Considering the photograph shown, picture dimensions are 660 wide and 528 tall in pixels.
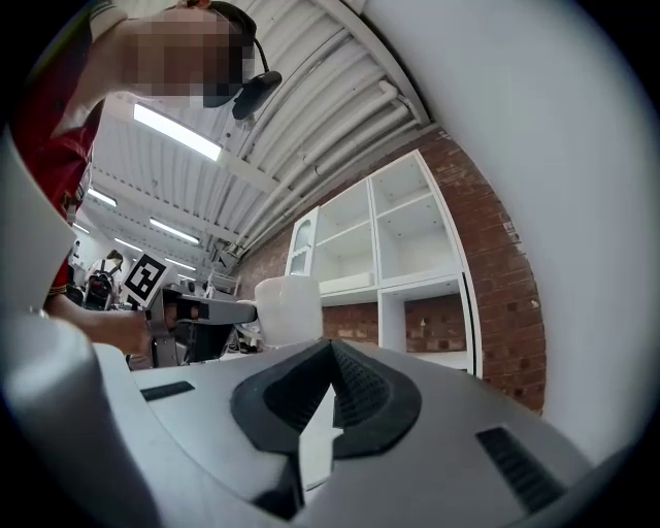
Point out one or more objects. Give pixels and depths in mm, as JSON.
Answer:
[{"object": "cup", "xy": [289, 307], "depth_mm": 201}]

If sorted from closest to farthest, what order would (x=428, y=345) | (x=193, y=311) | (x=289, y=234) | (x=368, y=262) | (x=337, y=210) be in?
(x=193, y=311), (x=428, y=345), (x=368, y=262), (x=337, y=210), (x=289, y=234)

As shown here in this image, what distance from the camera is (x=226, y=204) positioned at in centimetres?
247.6

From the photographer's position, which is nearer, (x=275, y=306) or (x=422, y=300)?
(x=275, y=306)

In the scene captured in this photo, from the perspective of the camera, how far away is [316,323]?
0.712 ft

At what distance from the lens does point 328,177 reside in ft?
5.442

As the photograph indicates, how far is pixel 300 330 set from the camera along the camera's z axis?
0.672 feet

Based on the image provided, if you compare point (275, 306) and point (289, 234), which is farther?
point (289, 234)

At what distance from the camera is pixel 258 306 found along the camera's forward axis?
210mm

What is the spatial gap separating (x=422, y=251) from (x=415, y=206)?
25.1cm

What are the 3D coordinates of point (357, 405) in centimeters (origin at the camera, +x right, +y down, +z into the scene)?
(1.4, 7.8, 6.6)

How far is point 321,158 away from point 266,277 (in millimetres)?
1807

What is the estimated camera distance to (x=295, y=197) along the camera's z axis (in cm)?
189.2

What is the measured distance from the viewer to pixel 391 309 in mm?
603

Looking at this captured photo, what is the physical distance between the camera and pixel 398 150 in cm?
127.4

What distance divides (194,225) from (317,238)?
3.362 metres

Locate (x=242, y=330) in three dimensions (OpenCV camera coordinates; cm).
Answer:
(-13.2, 10.3, 20.4)

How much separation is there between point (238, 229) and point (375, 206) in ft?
10.849
